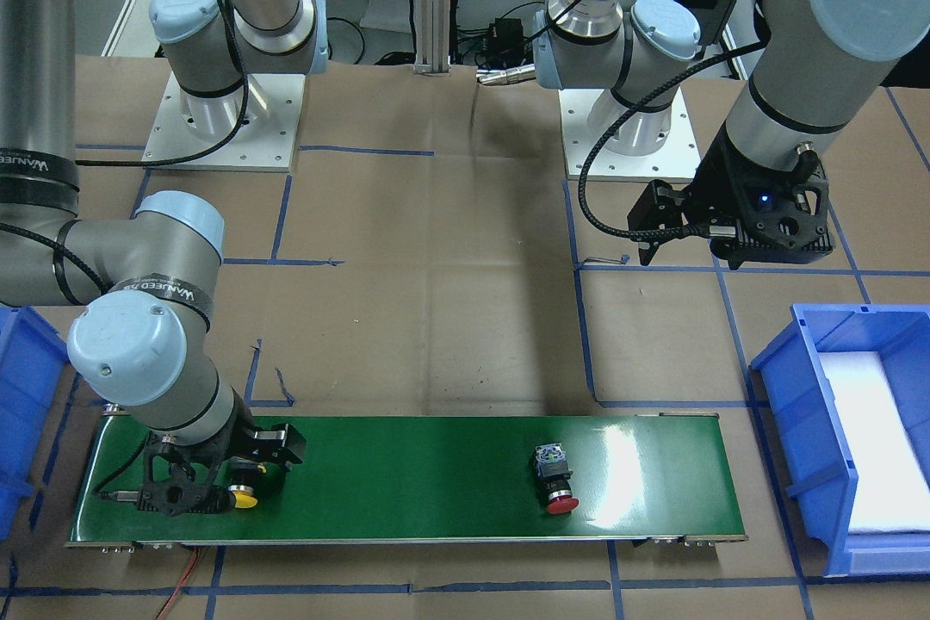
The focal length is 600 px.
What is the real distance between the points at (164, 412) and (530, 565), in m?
0.481
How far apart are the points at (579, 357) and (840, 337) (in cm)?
36.9
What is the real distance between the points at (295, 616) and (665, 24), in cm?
98.0
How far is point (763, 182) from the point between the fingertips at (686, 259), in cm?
16.4
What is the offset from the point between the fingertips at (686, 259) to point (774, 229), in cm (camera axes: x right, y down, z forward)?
-0.1, -0.5, -18.2
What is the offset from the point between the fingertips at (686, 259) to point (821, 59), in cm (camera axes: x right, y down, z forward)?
-0.5, -10.0, -24.6
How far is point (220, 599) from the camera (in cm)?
71.7
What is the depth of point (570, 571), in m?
0.754
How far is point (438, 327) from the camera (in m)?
0.915
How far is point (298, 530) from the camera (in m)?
0.693
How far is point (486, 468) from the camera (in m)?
0.746
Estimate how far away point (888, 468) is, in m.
0.806
